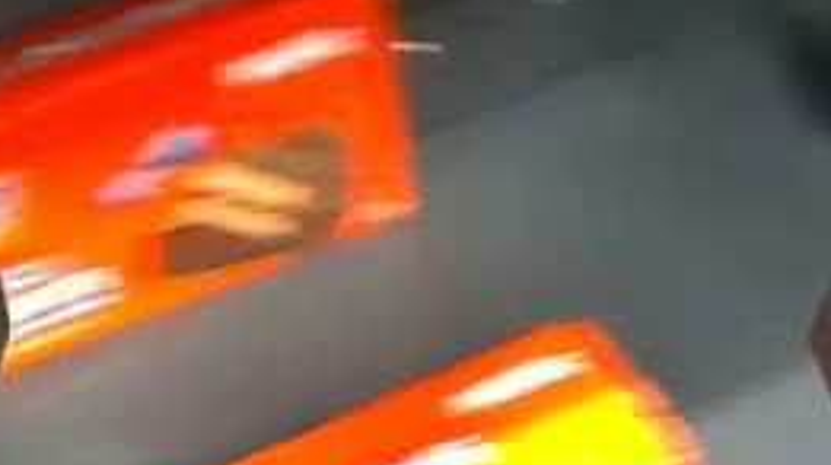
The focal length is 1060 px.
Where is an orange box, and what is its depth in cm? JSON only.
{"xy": [154, 144], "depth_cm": 32.8}
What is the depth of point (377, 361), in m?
0.349
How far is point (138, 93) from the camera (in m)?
0.312
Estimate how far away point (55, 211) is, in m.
0.332
